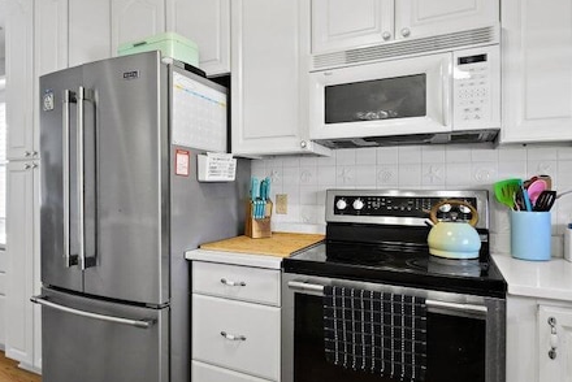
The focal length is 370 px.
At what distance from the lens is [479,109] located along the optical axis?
4.89ft

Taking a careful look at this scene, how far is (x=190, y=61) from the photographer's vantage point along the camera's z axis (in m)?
2.00

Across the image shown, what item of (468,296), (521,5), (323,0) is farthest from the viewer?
(323,0)

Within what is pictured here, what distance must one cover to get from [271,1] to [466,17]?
36.1 inches

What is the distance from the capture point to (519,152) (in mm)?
1774

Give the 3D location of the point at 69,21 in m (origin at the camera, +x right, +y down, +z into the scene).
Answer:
(-1.30, -1.01, 2.21)

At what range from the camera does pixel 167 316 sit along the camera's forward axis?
1601 millimetres

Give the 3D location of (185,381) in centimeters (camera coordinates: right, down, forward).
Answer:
(-47, 89, 170)

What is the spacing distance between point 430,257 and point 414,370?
0.50m

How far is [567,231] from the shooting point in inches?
62.1

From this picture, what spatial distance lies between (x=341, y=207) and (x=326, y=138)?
0.44m

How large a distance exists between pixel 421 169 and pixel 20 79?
8.26ft

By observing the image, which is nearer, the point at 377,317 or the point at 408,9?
the point at 377,317

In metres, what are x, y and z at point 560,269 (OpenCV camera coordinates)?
(1.02, 0.30, 1.43)

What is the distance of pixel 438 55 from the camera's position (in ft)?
5.07

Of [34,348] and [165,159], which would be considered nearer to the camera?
[165,159]

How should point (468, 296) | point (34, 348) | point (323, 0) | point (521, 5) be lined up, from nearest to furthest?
point (468, 296) < point (521, 5) < point (323, 0) < point (34, 348)

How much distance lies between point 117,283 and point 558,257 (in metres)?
1.92

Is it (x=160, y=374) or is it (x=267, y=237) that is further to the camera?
(x=267, y=237)

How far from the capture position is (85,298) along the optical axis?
1.71 metres

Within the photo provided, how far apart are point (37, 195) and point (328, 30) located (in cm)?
198

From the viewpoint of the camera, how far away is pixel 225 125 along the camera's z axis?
6.68 ft

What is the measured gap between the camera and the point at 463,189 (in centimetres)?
181
